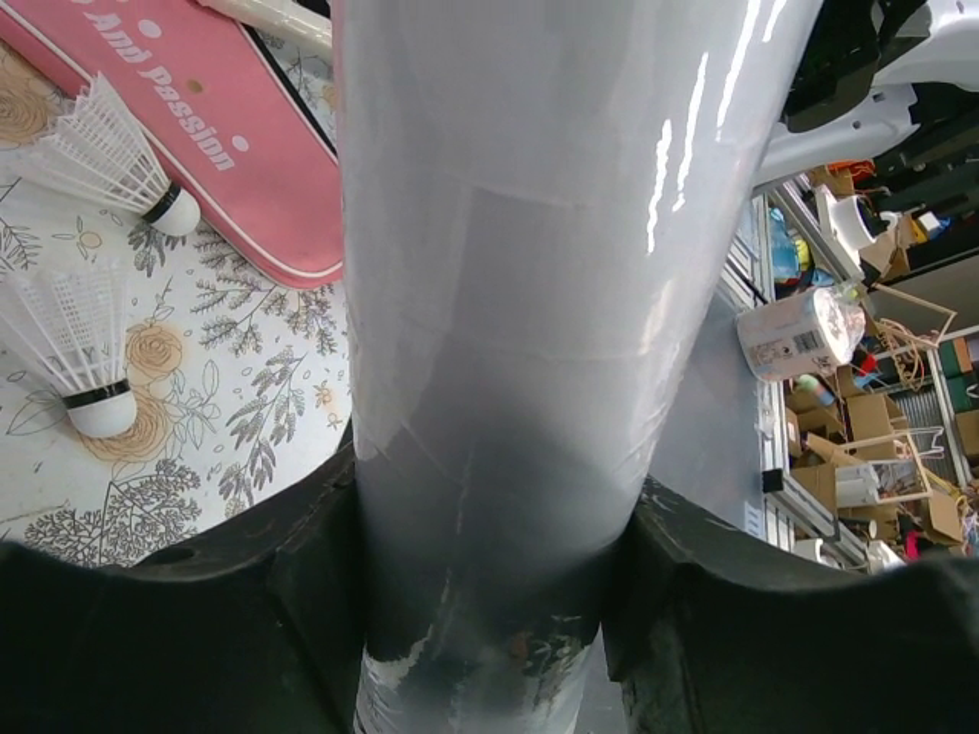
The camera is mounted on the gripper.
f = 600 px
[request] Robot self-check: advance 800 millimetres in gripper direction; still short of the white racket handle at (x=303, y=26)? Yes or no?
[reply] No
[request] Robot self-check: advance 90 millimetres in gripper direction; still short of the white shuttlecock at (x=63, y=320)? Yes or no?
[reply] Yes
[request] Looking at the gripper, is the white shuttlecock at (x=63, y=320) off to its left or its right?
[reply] Left
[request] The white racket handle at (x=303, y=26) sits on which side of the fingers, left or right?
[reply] Left
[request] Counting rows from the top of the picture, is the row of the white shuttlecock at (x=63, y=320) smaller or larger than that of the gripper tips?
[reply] Smaller
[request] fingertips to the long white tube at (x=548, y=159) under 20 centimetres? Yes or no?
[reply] Yes
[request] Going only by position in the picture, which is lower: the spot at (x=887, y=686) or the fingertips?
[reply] The spot at (x=887, y=686)
